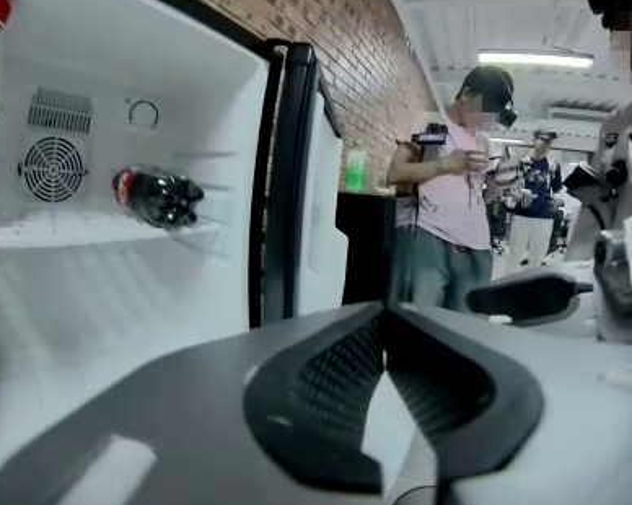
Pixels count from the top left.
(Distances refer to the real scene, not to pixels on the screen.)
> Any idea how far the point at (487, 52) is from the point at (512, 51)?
roughly 24 cm
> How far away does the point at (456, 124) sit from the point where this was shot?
Estimated at 79 cm.
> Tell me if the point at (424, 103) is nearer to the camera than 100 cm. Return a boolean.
False
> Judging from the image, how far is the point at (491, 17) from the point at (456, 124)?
Close to 193 cm.
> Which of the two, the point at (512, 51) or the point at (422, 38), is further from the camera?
It would be the point at (422, 38).
